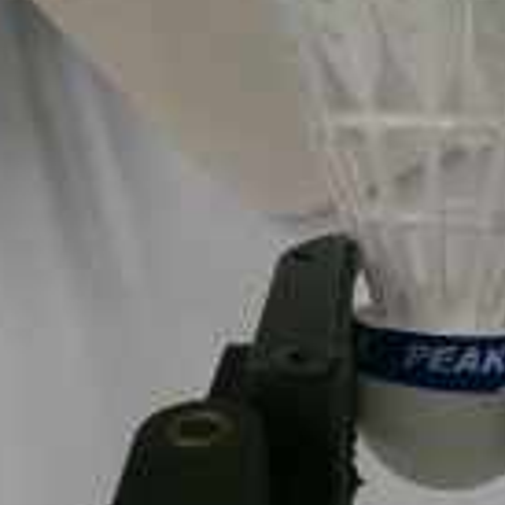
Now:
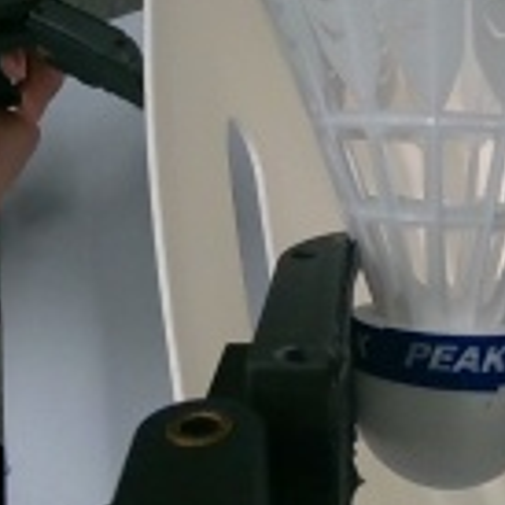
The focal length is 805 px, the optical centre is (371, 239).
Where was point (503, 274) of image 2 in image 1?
moved
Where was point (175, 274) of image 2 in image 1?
out of view
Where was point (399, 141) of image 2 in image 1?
moved
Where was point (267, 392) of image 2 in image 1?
on the gripper
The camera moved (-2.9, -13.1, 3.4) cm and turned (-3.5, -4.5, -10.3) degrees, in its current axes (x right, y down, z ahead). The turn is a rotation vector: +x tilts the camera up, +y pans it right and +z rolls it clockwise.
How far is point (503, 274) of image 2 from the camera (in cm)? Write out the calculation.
Same point in image 1: it moved, so can't triangulate
Depth by eye ~ 8.0 cm
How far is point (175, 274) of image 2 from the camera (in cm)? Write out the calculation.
Same point in image 1: out of view, so can't triangulate
Depth by eye ~ 15.7 cm
